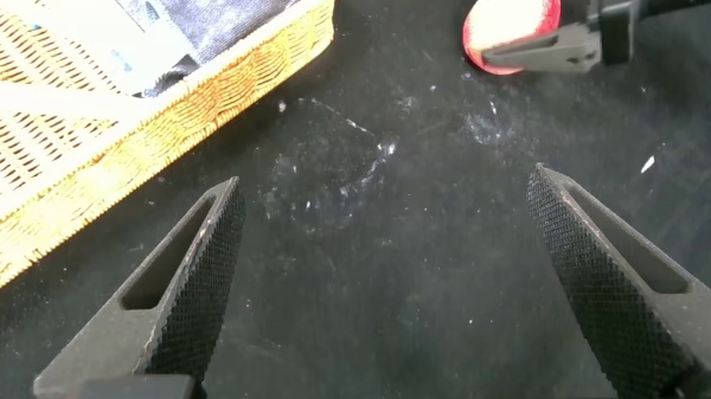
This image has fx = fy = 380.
| the peach near (512, 26) distance to camera (cm) | 28.5 |
| greater camera distance (the surface at (352, 114), the surface at (217, 203)) | surface at (352, 114) |
| depth of the surface at (239, 13) (cm) | 24.3 |
| the surface at (97, 329) camera range (cm) | 6.6 |
| nearer of the surface at (11, 206) and the surface at (577, 156) | surface at (11, 206) |
| 3D distance between the surface at (488, 341) and the peach near (512, 26) (cm) | 23.4 |
